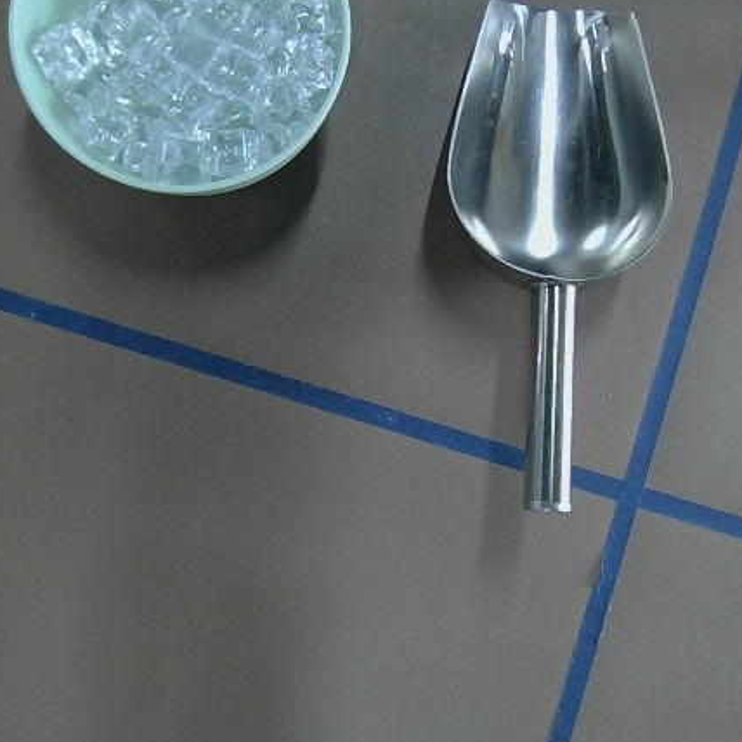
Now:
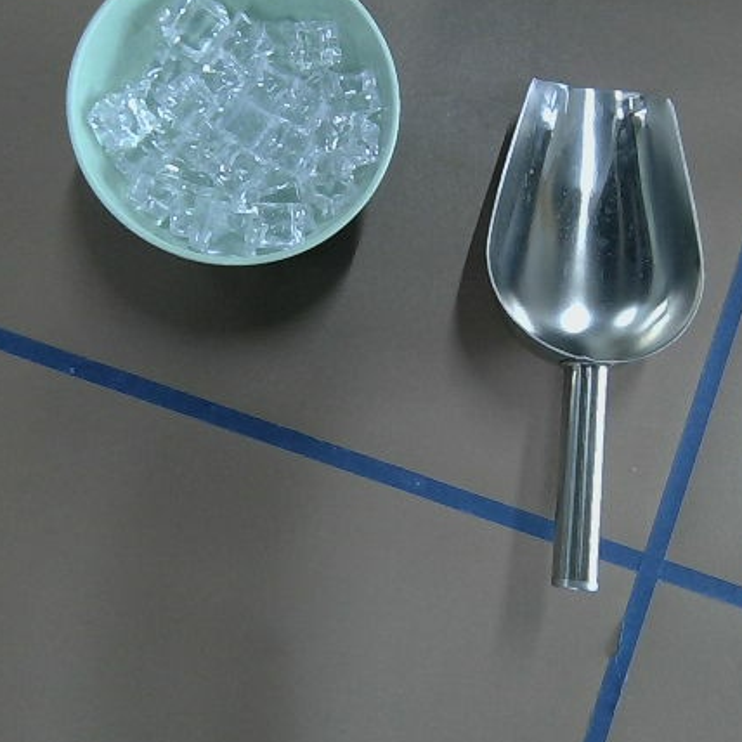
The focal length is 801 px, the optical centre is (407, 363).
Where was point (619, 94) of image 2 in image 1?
[581, 14]
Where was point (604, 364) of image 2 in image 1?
[571, 283]
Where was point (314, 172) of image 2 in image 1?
[269, 100]
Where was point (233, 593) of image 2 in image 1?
[206, 535]
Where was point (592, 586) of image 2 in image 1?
[564, 507]
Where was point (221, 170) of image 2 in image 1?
[172, 100]
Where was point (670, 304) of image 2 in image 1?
[638, 223]
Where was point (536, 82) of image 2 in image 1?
[494, 2]
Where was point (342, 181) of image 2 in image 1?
[299, 108]
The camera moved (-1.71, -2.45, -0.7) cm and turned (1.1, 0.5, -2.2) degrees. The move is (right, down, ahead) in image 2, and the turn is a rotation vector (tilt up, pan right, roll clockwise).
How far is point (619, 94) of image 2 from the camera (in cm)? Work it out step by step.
Same point in image 1: (581, 14)
Lens distortion: small
Without the rotation = (581, 14) rotated by (-1.1, -0.5, 2.2) degrees = (585, 39)
Shift in y = 39 - 94 = -55 px
Pixels from centre = 39 - 363 = -324 px
Depth = (focal length * move down - pixels from centre * move ahead) / shift = (801 * (-2.45) - (-324) * (-0.7)) / (-55) = (-1962.45 - 226.8) / (-55) = -2189.25 / (-55) = 39.8 cm
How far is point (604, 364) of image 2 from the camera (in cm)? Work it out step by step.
Same point in image 1: (571, 283)
Lens distortion: small
Without the rotation = (571, 283) rotated by (-1.1, -0.5, 2.2) degrees = (566, 305)
Shift in y = 305 - 364 = -59 px
Pixels from centre = 305 - 363 = -58 px
Depth = (focal length * move down - pixels from centre * move ahead) / shift = (801 * (-2.45) - (-58) * (-0.7)) / (-59) = (-1962.45 - 40.6) / (-59) = -2003.05 / (-59) = 33.9 cm
